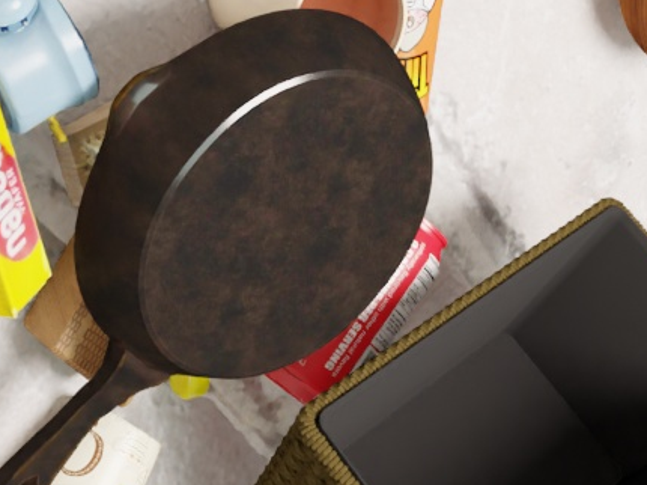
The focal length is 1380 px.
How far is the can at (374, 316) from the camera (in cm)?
92.9
